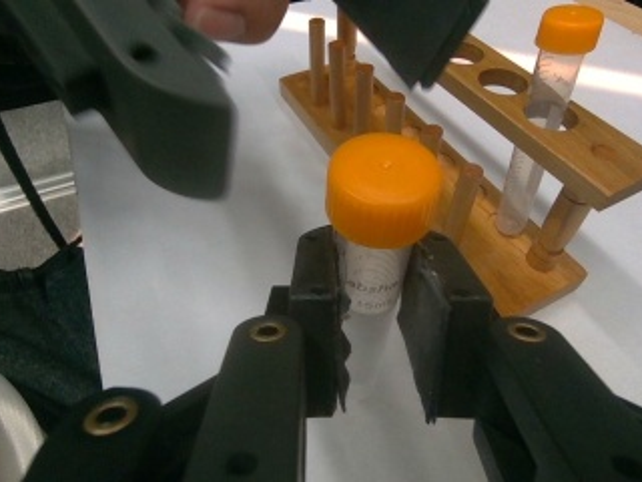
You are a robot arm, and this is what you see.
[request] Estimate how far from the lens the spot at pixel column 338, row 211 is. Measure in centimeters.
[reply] 6.8 centimeters.
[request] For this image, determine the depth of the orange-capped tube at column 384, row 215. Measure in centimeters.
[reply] 6.4 centimeters.
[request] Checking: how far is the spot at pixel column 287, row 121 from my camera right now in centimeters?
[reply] 32.6 centimeters.
